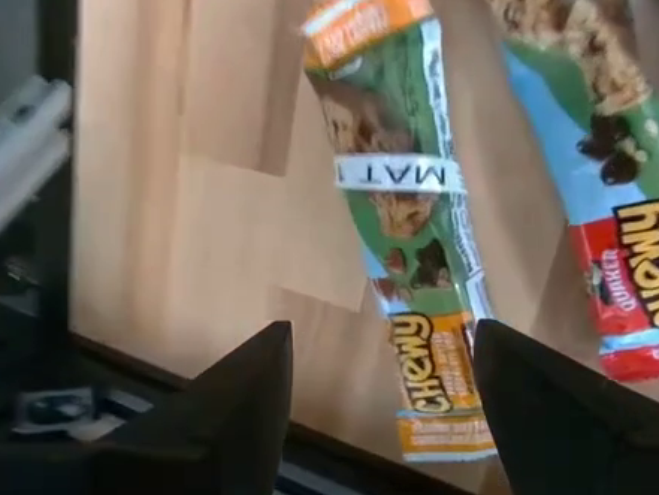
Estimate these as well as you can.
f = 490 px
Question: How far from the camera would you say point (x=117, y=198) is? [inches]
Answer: 7in.

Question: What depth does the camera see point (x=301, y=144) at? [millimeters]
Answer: Somewhere near 146mm.

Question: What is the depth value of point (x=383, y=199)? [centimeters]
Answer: Roughly 13cm.

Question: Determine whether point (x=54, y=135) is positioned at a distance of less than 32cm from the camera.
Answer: Yes.

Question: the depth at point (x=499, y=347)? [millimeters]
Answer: That's 88mm.

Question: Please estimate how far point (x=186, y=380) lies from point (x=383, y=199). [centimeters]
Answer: Estimated: 10cm.

